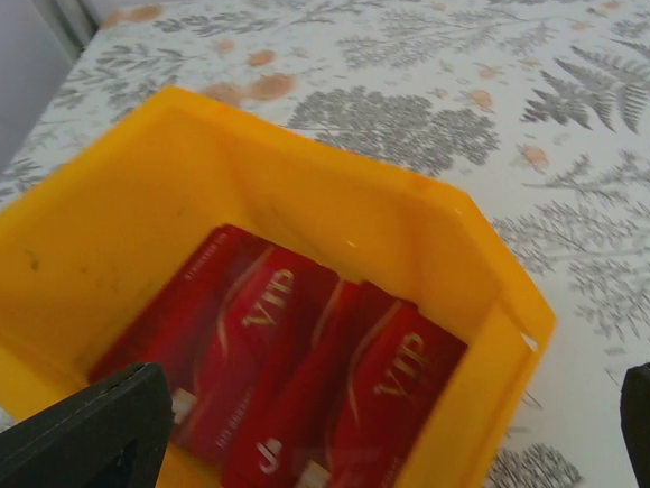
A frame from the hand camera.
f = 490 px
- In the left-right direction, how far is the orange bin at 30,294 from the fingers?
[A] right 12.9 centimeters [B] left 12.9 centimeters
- B
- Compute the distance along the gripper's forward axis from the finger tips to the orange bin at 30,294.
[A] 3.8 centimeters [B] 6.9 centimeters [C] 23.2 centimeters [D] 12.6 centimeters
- B
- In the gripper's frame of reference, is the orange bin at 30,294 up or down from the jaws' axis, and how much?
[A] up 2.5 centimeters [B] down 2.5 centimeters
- B
